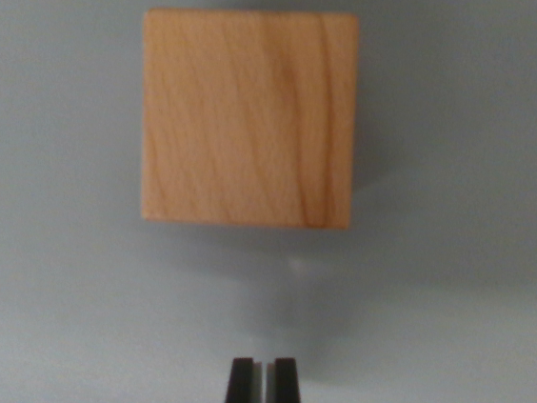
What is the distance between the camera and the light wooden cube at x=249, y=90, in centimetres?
11.8 cm.
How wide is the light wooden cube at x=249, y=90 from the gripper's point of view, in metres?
0.043 m.
